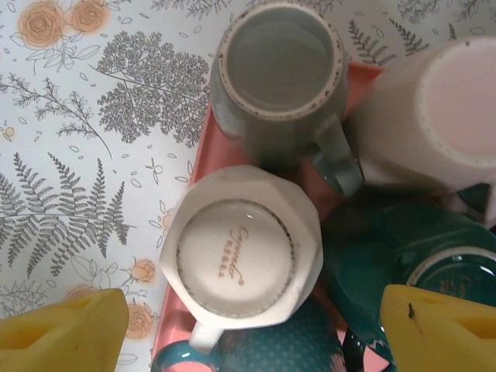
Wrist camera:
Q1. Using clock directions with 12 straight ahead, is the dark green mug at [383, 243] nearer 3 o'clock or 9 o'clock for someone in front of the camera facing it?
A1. 9 o'clock

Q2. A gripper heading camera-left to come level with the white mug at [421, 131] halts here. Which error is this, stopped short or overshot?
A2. Overshot

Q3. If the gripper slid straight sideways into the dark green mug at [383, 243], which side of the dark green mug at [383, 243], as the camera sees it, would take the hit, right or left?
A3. Left

